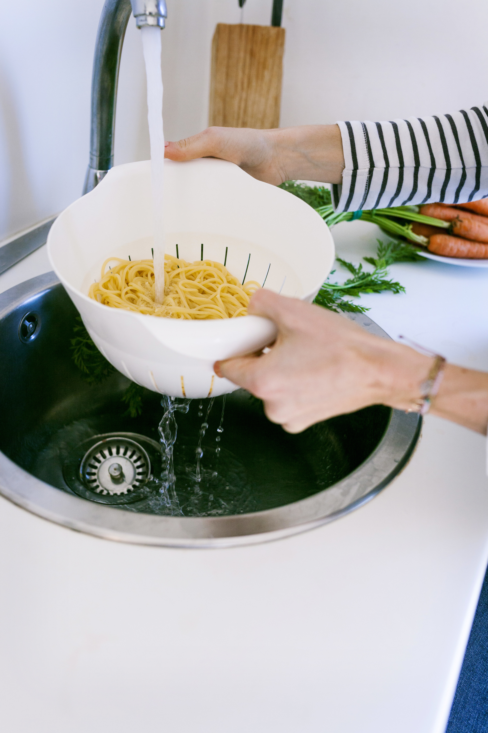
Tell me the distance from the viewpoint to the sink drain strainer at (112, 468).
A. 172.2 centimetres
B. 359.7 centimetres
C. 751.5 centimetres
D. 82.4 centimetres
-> D
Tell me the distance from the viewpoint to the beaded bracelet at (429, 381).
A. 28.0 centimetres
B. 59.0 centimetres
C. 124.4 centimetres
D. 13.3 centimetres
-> B
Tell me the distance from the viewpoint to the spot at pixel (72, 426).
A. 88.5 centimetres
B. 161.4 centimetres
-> A
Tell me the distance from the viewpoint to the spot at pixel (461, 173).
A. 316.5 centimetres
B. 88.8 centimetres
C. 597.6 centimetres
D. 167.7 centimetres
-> B
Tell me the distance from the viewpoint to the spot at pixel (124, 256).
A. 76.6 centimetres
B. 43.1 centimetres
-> A
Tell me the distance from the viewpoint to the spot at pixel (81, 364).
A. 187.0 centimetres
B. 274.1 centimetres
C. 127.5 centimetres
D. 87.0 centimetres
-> D
